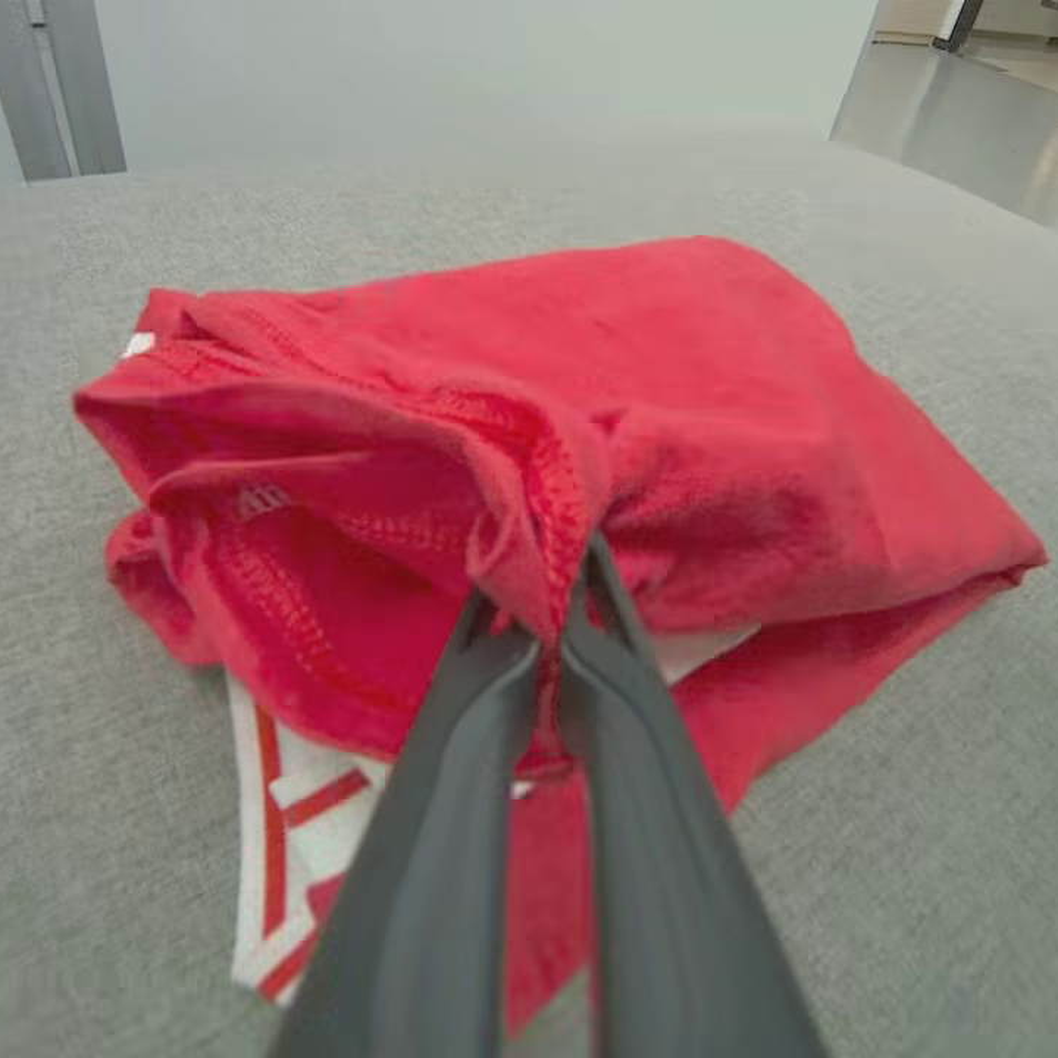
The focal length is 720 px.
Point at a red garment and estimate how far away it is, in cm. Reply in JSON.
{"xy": [778, 509], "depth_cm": 13.4}
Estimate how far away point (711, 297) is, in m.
0.197
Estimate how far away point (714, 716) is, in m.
0.158
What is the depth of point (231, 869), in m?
0.125
